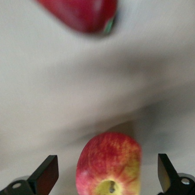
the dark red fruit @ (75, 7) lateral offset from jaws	Left: 0.8in
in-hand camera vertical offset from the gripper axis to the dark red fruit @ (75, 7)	Up: 4.9in
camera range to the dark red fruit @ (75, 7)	4.5in
